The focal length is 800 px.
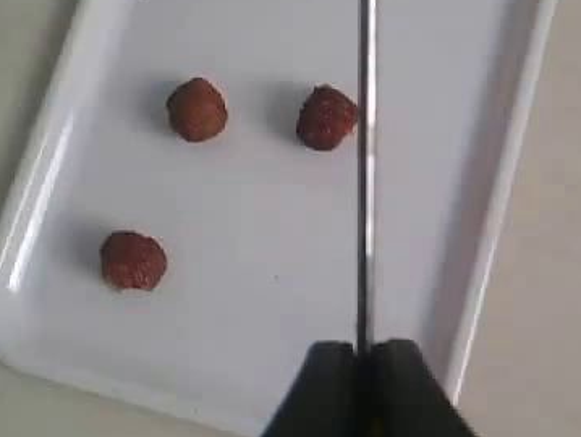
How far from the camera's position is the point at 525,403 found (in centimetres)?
30.1

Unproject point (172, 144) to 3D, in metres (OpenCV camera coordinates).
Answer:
(-0.049, -0.031, 0.337)

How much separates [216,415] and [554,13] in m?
0.213

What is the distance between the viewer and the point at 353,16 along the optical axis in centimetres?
33.6

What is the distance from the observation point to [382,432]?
0.095 m

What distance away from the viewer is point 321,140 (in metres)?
0.310

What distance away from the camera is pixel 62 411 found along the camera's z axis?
0.324 meters

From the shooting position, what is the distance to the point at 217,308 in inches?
12.67

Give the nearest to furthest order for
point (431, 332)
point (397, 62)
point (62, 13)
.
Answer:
point (431, 332) → point (397, 62) → point (62, 13)

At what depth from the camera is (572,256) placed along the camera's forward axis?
307 mm

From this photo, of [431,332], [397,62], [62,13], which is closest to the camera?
[431,332]

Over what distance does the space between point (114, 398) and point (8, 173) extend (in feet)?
0.342

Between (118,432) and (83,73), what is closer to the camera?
(118,432)

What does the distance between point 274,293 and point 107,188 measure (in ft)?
0.272

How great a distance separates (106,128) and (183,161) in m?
0.037

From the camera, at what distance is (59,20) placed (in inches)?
13.99

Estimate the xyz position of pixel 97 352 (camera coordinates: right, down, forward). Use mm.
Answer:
(-75, 52, 326)

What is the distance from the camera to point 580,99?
0.317m

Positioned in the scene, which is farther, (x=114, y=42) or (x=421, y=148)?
(x=114, y=42)

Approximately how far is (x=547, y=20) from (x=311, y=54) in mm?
99

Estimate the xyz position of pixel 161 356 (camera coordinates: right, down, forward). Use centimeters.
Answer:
(-5.0, 5.4, 32.2)

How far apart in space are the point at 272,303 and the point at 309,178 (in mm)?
52

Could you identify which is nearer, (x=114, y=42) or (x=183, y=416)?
(x=183, y=416)
